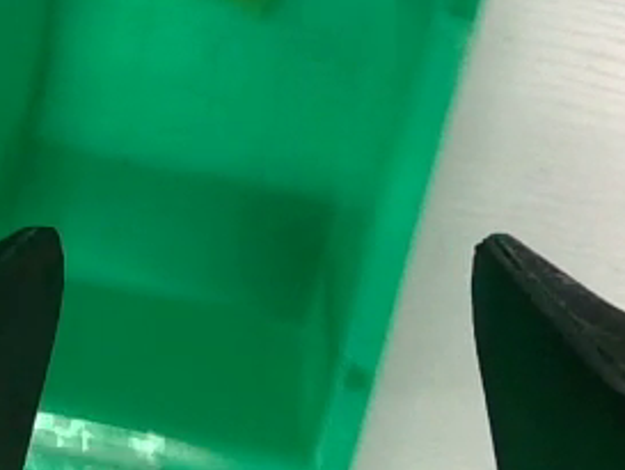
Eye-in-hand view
Looking through the camera, the surface at (152, 138) is about 27 cm away.
The distance between the camera and the surface at (525, 122) comes out to 27 cm.
Going straight from the surface at (454, 44) to the surface at (527, 347) covers 9 cm.
The camera depth at the surface at (507, 338) is 13 cm.
From the lens, the surface at (527, 347) is about 11 cm away.
Comparing the surface at (321, 212) and the surface at (454, 44), the smaller distance from the camera belongs to the surface at (454, 44).
From the viewpoint of this photo, the surface at (333, 246) is 27 cm away.
The straight-line distance between the surface at (525, 122) and the surface at (333, 246) is 7 cm.
